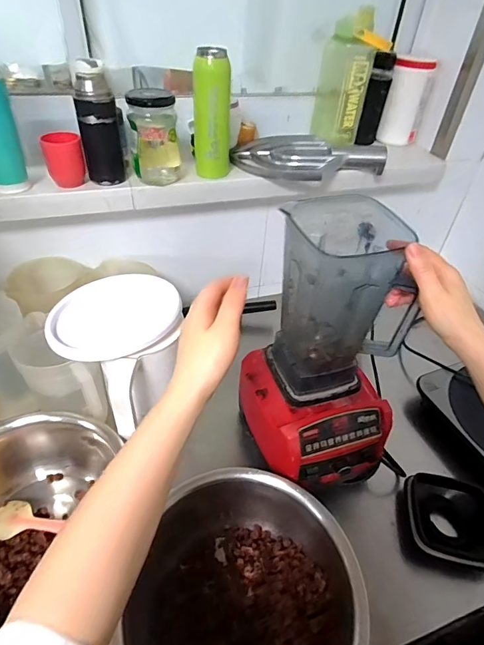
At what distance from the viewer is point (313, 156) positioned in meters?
0.85

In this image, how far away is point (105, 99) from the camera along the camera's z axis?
25.23 inches

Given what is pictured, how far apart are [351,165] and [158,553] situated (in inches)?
31.57

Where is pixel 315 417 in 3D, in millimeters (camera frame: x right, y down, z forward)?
(108, 139, 566)

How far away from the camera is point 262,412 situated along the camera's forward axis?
2.003ft

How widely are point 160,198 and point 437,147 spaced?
0.71 m

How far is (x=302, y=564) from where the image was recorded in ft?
1.81

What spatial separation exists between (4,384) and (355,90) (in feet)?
3.04

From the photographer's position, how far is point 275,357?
2.096 feet

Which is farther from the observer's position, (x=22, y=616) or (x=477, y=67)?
(x=477, y=67)

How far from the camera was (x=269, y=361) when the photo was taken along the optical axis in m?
0.64

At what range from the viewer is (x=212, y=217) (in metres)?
0.96

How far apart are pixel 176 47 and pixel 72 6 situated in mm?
208

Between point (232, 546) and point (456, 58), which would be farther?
point (456, 58)

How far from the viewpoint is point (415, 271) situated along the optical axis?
0.42 m

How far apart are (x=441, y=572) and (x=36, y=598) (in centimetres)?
60.7

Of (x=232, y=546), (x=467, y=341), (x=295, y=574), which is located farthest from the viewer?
(x=232, y=546)

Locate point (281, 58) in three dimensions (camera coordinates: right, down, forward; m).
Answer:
(0.093, -0.627, 0.910)

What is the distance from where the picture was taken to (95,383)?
1.955 ft

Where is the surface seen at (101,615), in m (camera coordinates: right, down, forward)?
(-0.095, 0.198, 0.266)

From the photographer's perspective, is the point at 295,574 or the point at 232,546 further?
the point at 232,546

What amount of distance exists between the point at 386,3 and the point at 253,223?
60.6 centimetres

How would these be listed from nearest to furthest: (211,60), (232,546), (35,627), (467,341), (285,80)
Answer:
(35,627)
(467,341)
(232,546)
(211,60)
(285,80)
